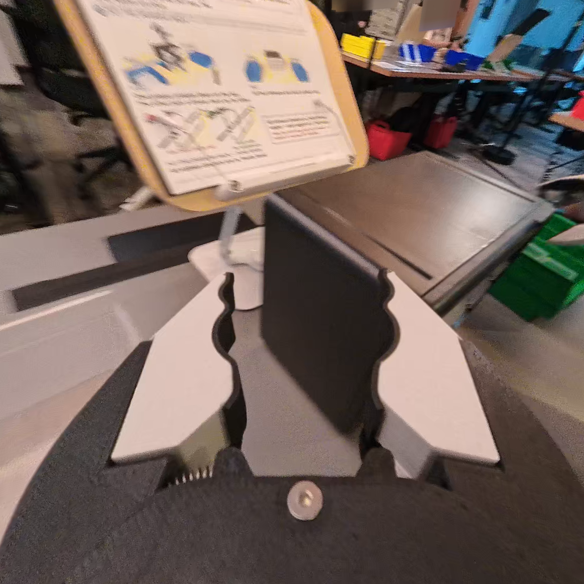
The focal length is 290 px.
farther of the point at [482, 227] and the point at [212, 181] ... the point at [212, 181]
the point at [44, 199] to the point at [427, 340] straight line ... 222.6 cm
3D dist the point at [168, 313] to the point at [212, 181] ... 19.5 cm
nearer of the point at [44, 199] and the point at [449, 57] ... the point at [44, 199]
